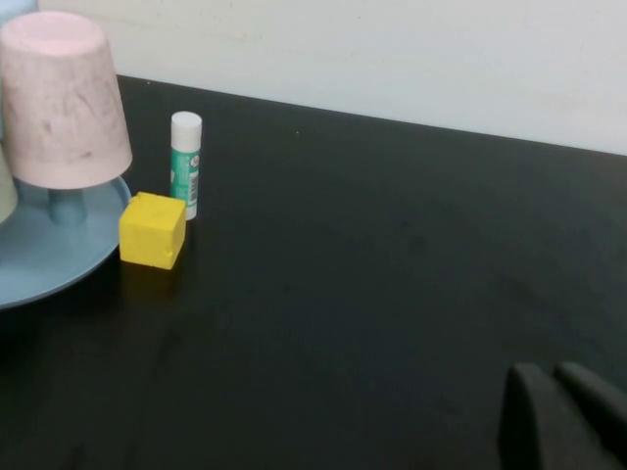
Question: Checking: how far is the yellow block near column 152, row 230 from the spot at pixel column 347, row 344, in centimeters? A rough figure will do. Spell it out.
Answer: fourteen centimetres

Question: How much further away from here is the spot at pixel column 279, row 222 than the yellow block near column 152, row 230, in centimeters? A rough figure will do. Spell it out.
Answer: seven centimetres

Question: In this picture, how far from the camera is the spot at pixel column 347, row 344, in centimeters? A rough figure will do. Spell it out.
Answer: thirty-six centimetres

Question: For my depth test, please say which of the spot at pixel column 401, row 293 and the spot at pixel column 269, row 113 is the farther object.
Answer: the spot at pixel column 269, row 113

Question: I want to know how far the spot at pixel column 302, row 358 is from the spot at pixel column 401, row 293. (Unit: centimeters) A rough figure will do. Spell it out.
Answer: nine centimetres

